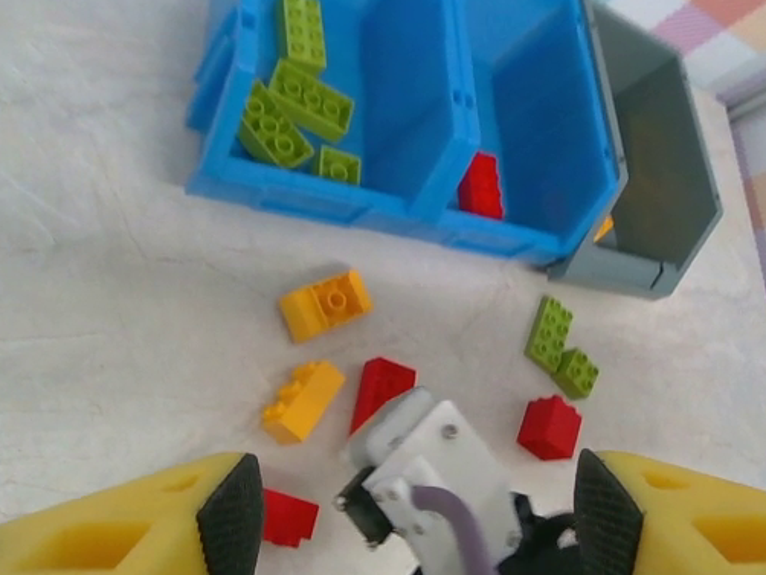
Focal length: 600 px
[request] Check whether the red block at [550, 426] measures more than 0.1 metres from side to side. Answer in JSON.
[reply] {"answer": false}
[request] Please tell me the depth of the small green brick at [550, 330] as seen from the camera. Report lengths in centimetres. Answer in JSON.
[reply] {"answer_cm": 52.1}
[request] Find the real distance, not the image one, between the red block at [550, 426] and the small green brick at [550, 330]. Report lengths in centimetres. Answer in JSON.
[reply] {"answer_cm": 9.1}
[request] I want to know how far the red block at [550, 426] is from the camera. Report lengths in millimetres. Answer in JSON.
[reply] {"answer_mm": 459}
